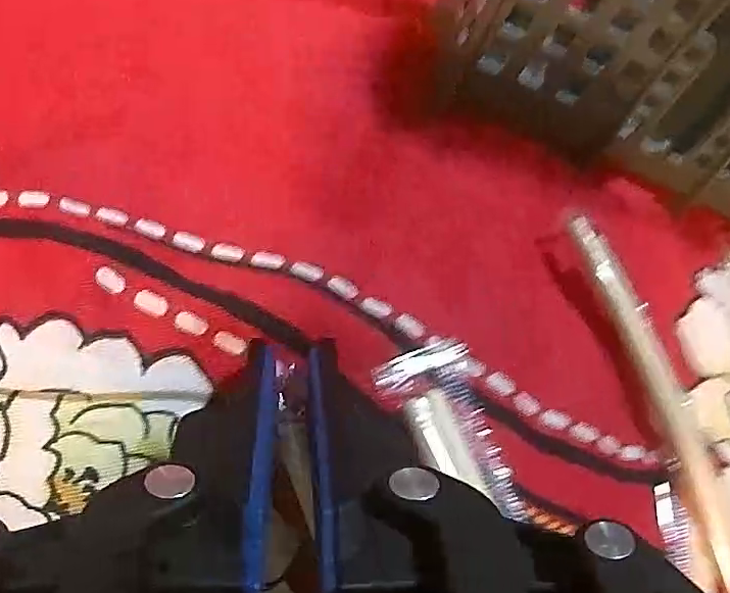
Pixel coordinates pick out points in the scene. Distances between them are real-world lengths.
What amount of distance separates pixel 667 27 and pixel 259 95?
122 millimetres

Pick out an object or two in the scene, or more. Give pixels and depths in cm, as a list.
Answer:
- red flowered tablecloth (86,51): 14.6 cm
- grey lattice utensil basket (678,10): 15.4 cm

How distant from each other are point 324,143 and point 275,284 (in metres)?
0.045

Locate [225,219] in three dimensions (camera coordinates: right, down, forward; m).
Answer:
(-0.032, -0.017, 0.141)

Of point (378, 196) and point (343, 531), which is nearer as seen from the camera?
point (343, 531)

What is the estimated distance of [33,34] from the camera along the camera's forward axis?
14.1 cm

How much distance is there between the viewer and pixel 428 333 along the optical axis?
0.149 meters

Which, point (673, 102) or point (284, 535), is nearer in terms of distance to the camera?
point (284, 535)

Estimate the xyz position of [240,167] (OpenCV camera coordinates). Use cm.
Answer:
(-3.0, -3.1, 14.9)

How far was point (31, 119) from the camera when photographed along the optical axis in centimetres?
13.1

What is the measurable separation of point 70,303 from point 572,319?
0.126 m

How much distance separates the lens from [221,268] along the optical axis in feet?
0.443

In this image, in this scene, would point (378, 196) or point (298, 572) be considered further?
point (378, 196)

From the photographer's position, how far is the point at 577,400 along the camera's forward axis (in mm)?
156

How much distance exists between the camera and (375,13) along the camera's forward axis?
198 mm

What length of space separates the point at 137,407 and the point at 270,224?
5.4cm

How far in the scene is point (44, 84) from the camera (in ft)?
0.447

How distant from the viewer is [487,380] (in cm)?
14.9
